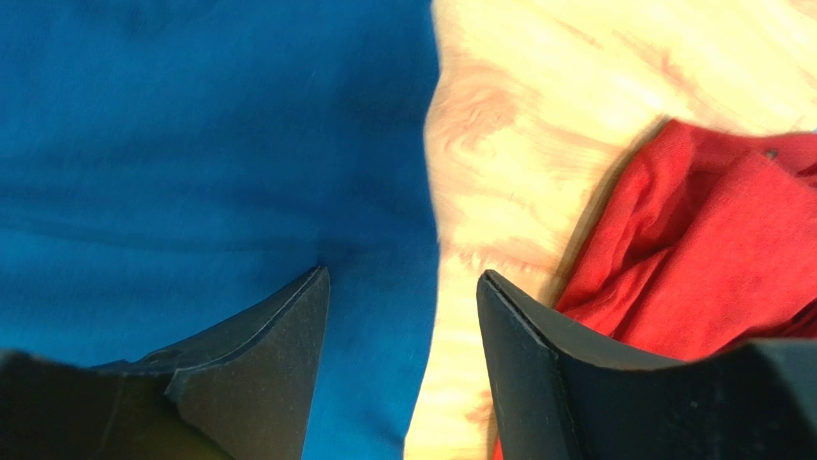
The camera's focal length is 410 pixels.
The approach-axis offset between the TCP and the red t-shirt near 710,249 is 4 cm.
The red t-shirt near 710,249 lies to the gripper's right.
